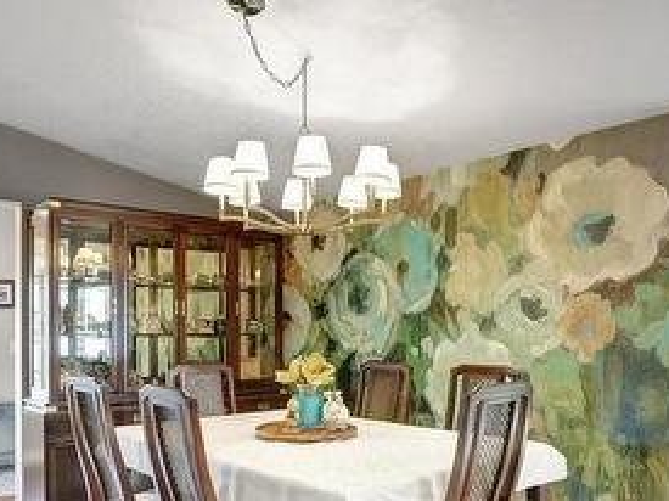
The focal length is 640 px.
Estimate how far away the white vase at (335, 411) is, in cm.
281.8
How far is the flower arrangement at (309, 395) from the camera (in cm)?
277.3
